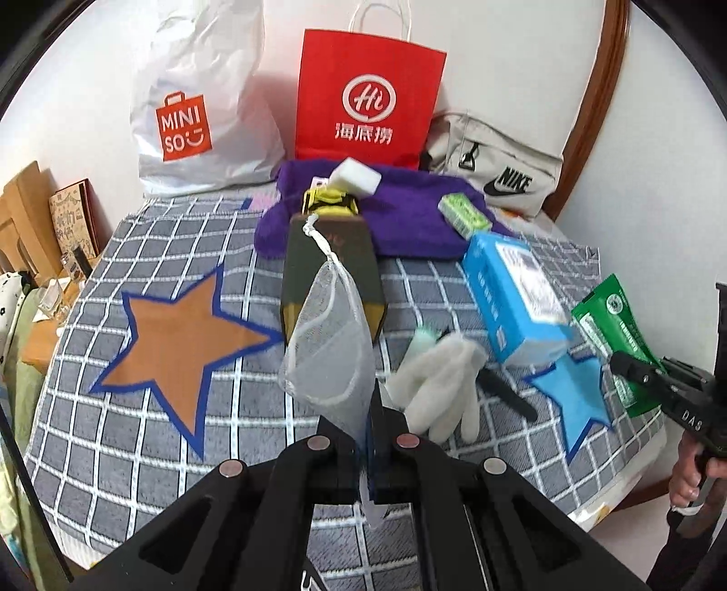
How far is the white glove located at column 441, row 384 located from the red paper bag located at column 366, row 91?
43.1 cm
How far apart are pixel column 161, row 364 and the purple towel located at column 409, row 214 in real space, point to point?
38.2 cm
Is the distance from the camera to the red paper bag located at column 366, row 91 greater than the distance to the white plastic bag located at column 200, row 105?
Yes
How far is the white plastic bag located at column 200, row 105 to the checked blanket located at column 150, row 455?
39.3 cm
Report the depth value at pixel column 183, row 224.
31.6 cm
